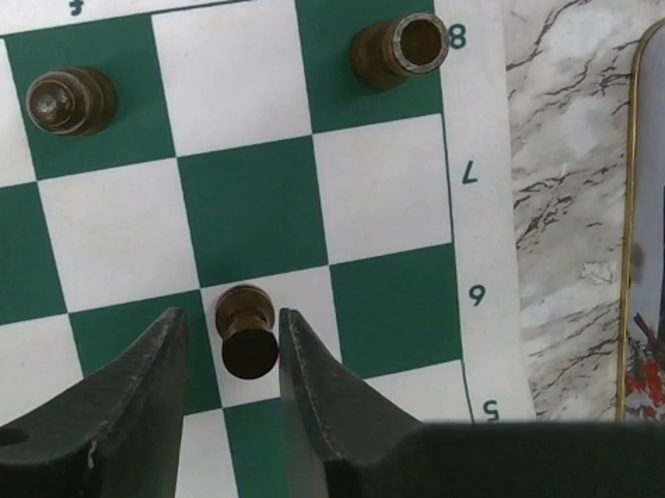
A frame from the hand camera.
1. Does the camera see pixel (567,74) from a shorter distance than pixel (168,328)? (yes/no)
No.
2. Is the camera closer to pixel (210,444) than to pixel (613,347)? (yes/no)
Yes.
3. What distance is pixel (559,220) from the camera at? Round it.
7 inches.
